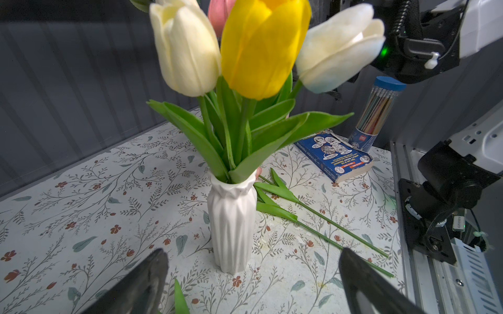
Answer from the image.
The blue-covered book located at [343, 161] is out of line with the gripper, and to fix that it must be moved in the image to the left.
Since the blue-covered book located at [343, 161] won't move, the yellow tulip located at [266, 27] must go to the right in the image to meet it.
Best lateral move for the gripper to clear the white ceramic vase located at [231, 198]: right.
Sliding the blue-covered book located at [343, 161] over to the yellow tulip located at [266, 27] would move it in the image in this vertical direction: up.
Sliding the yellow tulip located at [266, 27] over to the white ceramic vase located at [231, 198] would move it in the image in this vertical direction: down.
the depth move for the yellow tulip located at [266, 27] to reach the blue-covered book located at [343, 161], relative to the camera, is farther
the white ceramic vase located at [231, 198] is the destination; in depth from the camera, the yellow tulip located at [266, 27] goes farther
